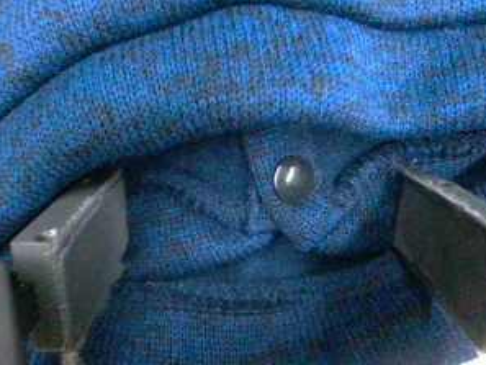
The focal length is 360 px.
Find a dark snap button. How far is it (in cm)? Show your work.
Position in the image: (293, 180)
Edge pixels: (293, 156), (293, 203)
Apparent size = 203 - 156 = 47 px
Actual size: about 1.2 cm
Depth = focal length * actual size / apparent size = 360 * 1.2 / 47 = 9.2 cm
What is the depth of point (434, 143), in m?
0.088
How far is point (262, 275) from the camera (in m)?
0.093
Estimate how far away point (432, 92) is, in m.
0.078
